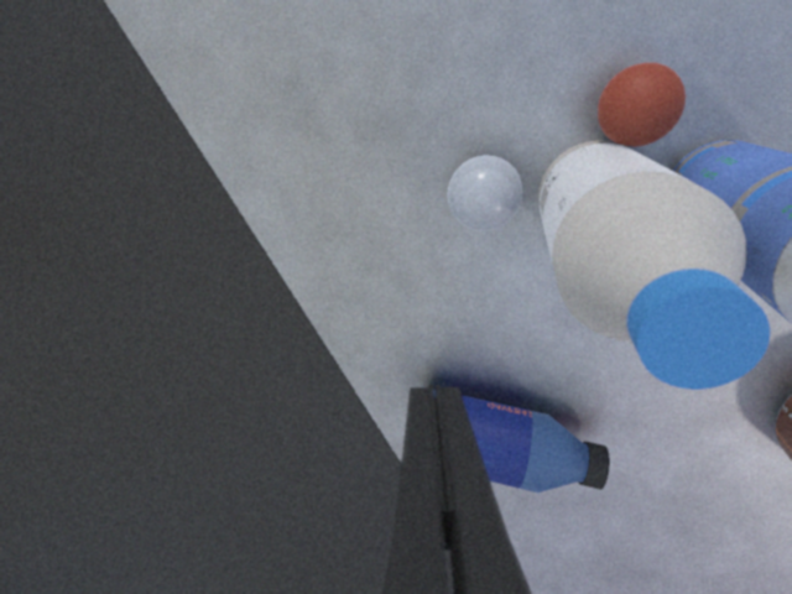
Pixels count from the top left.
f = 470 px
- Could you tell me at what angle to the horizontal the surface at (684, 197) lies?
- 63 degrees
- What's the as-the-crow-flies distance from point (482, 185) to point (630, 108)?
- 78 millimetres
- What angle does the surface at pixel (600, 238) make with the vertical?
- 27 degrees
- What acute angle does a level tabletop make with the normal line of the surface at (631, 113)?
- 66 degrees
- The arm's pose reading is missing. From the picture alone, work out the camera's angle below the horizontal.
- 63 degrees
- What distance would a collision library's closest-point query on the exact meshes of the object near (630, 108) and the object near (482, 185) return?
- 47 millimetres
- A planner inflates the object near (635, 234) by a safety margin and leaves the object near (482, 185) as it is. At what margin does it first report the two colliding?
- 10 millimetres
